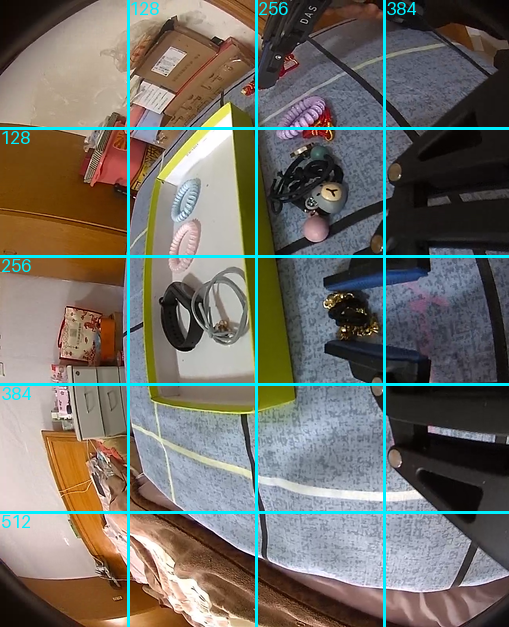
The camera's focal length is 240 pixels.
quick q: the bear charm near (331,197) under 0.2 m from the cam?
Yep.
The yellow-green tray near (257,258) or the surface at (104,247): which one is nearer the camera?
The yellow-green tray near (257,258).
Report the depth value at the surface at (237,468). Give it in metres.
0.167 m.
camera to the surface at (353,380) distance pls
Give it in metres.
0.119 m.
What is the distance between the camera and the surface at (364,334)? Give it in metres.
0.116 m.
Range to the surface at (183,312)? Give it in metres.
0.228 m.
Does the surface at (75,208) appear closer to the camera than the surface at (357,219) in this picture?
Nope.
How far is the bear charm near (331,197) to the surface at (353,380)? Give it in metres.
0.101 m.
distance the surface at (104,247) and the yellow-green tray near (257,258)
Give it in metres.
1.249 m.
